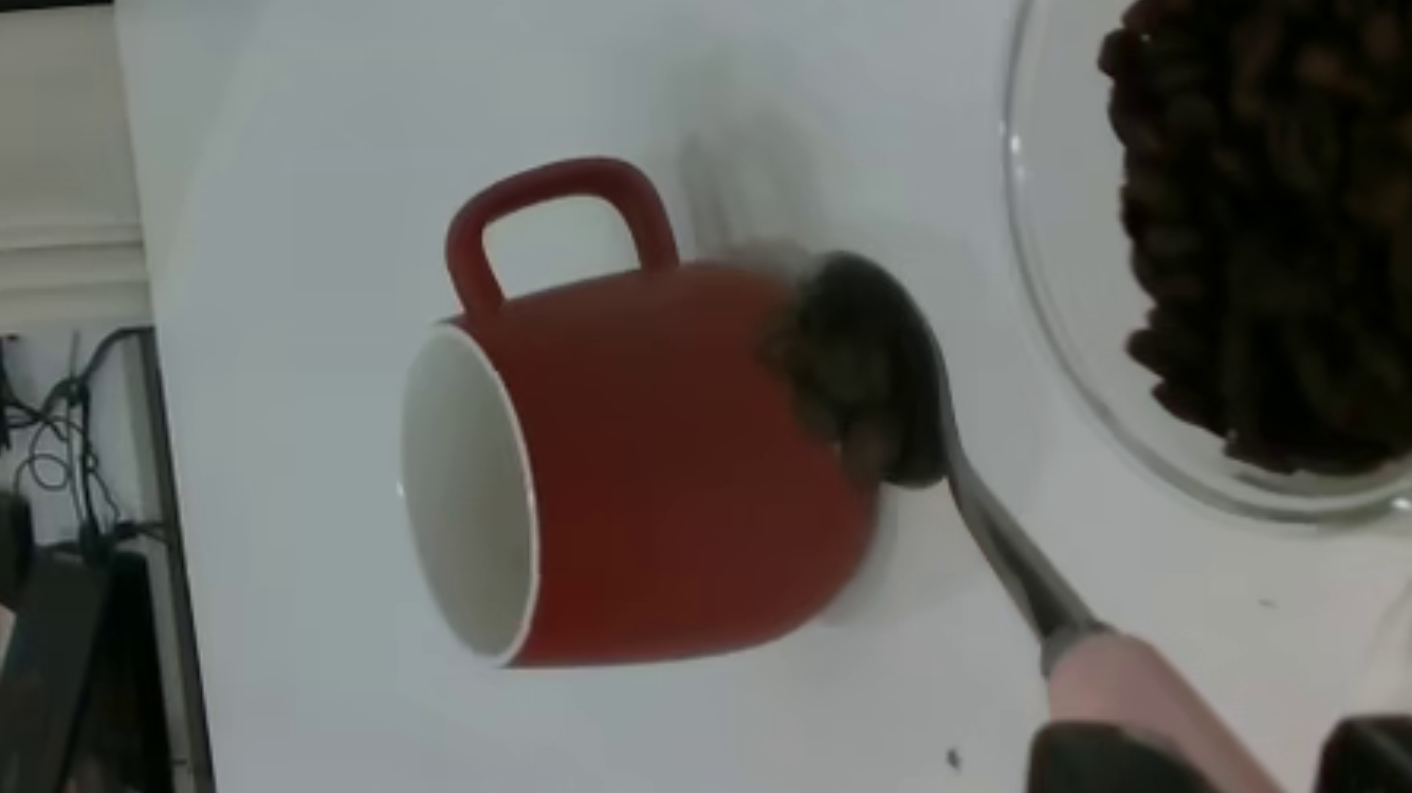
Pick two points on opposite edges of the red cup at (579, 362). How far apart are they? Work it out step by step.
Real size ≈ 12.3 cm
Opposite edges: (508, 182), (694, 654)
Size in pixels = √((694 − 508)² + (654 − 182)²) = 507 px
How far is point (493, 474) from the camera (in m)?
0.462
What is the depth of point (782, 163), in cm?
46.2
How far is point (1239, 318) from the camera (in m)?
0.240
